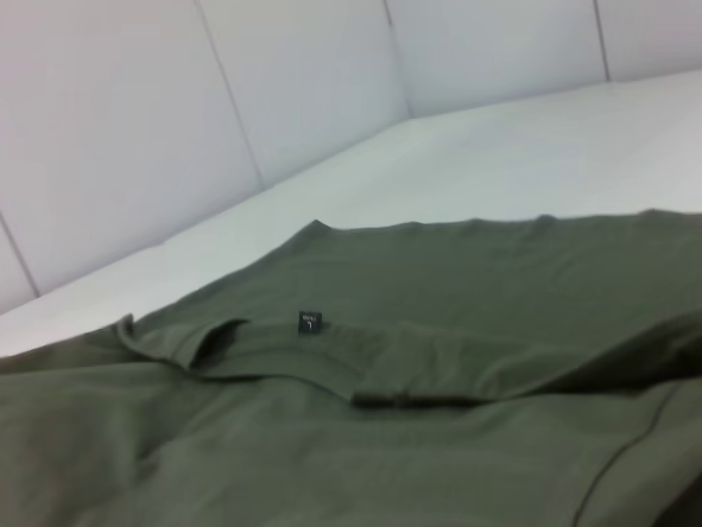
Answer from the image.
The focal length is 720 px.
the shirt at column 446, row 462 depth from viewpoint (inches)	12.5
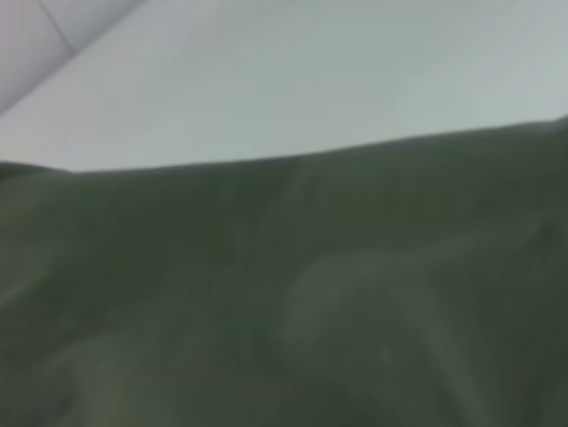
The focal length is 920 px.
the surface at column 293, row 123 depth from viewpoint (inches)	22.3
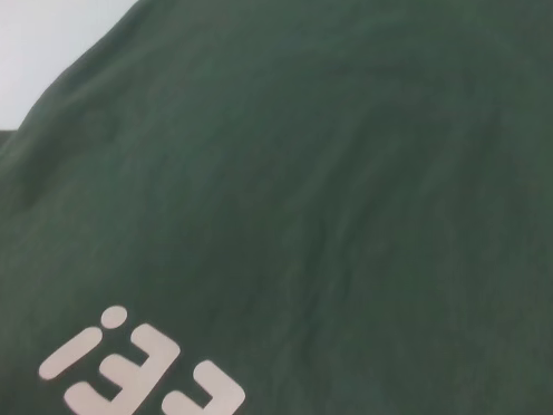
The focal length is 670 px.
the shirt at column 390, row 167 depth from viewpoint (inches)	15.8
